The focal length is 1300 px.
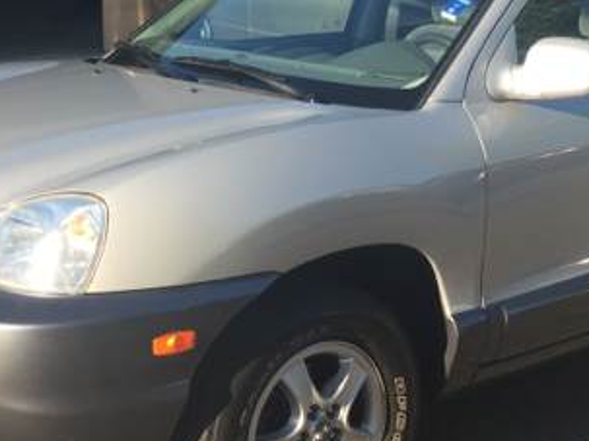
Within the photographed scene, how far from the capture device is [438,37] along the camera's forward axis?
387 cm

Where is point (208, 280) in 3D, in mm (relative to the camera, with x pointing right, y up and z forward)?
(-202, -142, 3115)

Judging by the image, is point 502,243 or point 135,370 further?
point 502,243

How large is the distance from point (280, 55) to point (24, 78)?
0.84 m

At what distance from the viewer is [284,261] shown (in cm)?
323

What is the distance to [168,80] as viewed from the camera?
3992 mm

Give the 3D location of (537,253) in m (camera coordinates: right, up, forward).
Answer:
(0.71, -0.10, 3.80)

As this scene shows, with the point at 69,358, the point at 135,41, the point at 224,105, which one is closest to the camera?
the point at 69,358

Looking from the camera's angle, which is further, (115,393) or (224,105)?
(224,105)

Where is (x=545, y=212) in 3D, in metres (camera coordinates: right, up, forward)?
(0.73, 0.02, 3.78)

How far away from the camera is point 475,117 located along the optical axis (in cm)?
363

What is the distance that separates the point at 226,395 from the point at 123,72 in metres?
1.38

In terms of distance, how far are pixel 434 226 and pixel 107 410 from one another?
102 centimetres

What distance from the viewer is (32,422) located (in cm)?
302

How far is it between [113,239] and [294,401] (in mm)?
716

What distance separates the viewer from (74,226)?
10.1 feet

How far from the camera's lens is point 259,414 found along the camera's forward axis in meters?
3.36

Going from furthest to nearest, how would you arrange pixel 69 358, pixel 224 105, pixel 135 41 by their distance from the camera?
1. pixel 135 41
2. pixel 224 105
3. pixel 69 358

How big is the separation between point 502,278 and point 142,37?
1.65m

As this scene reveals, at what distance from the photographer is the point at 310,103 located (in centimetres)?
359

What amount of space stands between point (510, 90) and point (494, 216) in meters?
0.36

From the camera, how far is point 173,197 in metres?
3.12

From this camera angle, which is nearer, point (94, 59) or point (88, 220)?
point (88, 220)
